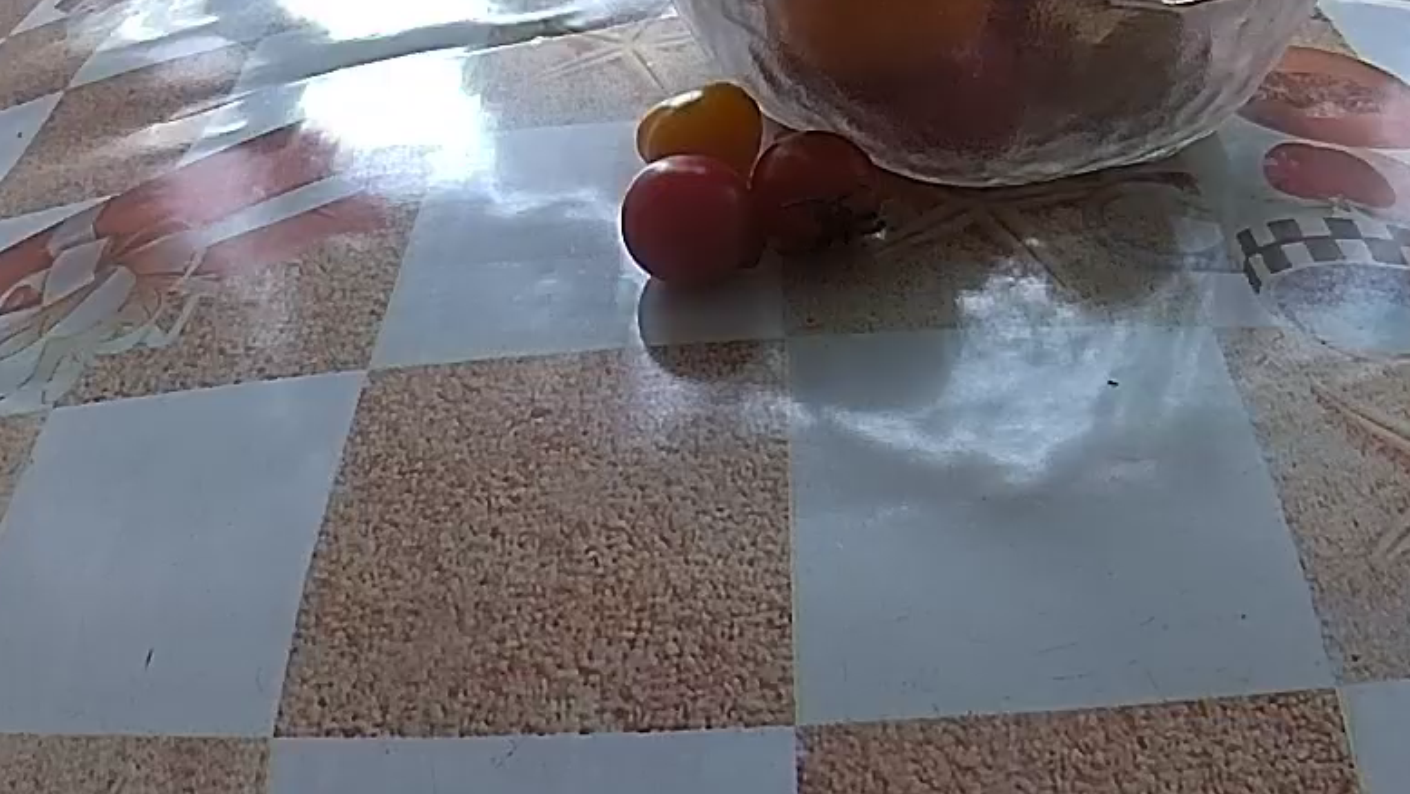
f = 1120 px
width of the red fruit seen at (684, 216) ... 2 centimetres.
